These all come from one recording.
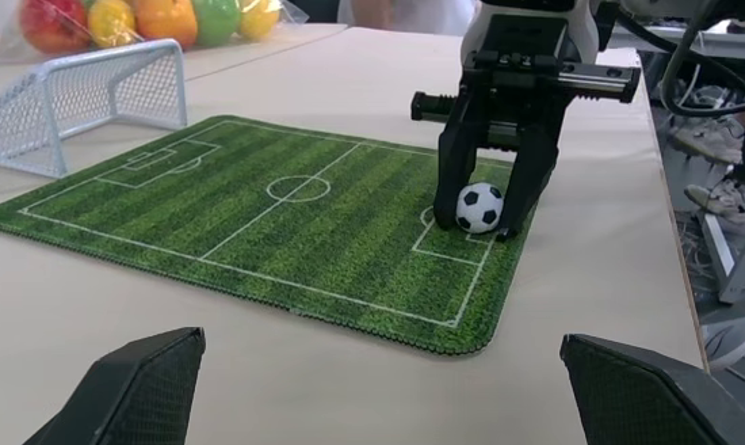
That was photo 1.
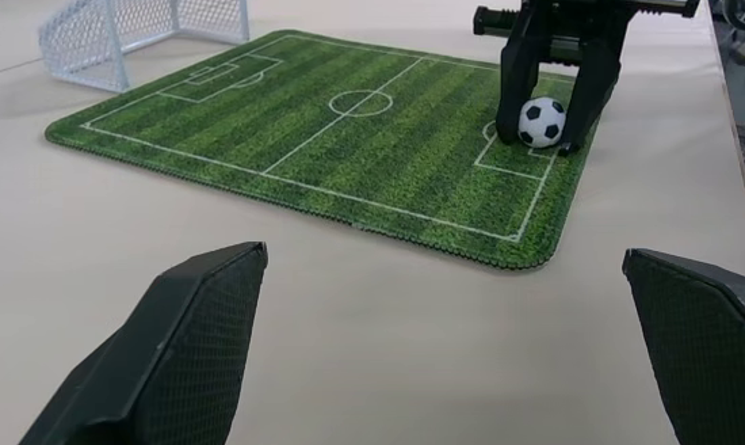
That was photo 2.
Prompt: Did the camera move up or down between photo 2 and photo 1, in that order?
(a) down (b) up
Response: b

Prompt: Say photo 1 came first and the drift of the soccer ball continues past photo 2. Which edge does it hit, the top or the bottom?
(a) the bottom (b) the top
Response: b

